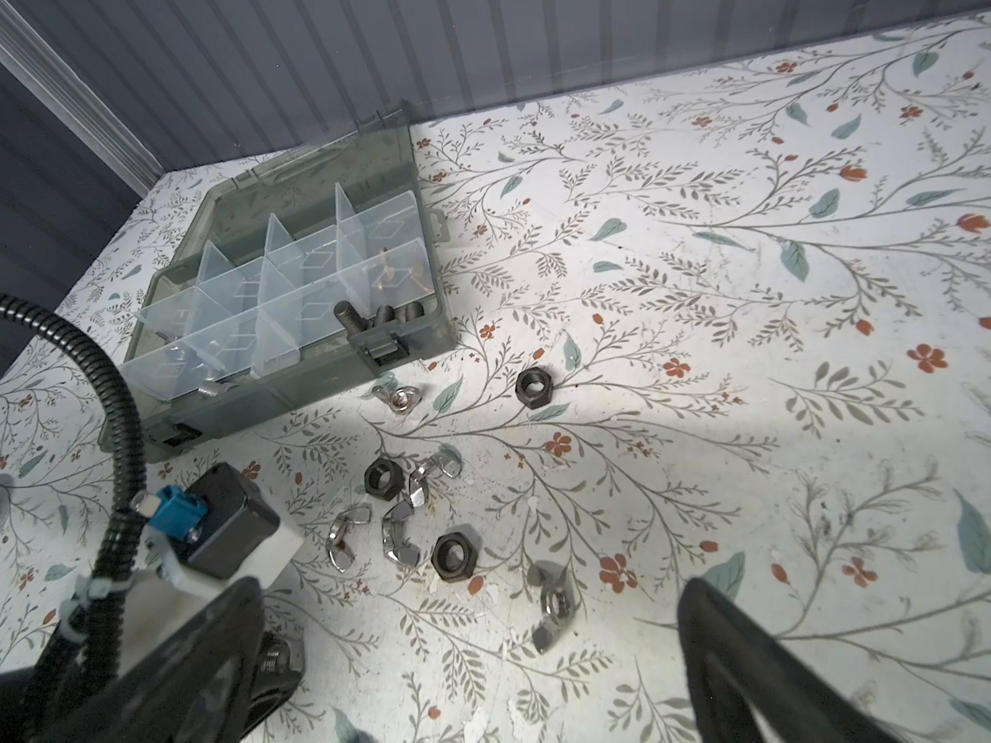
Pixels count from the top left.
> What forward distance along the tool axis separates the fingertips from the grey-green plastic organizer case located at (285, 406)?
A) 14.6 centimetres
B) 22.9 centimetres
B) 22.9 centimetres
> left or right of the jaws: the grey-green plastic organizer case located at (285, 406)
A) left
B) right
A) left
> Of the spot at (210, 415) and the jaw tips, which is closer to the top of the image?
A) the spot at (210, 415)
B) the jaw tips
A) the spot at (210, 415)
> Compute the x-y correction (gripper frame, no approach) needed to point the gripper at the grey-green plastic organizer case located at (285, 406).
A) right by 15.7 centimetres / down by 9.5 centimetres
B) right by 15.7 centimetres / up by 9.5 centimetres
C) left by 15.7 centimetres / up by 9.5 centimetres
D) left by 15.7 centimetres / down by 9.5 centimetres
D) left by 15.7 centimetres / down by 9.5 centimetres
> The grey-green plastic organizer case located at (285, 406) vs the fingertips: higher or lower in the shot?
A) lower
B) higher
B) higher
